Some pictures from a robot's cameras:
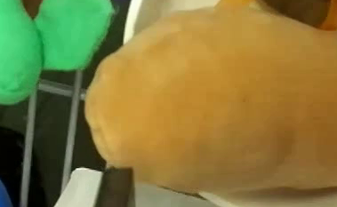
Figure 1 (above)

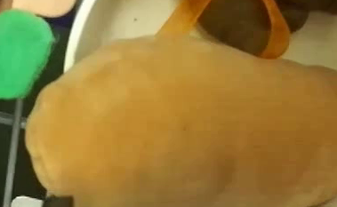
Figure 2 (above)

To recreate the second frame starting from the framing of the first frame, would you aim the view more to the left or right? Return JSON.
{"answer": "right"}
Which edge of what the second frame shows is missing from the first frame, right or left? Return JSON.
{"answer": "right"}
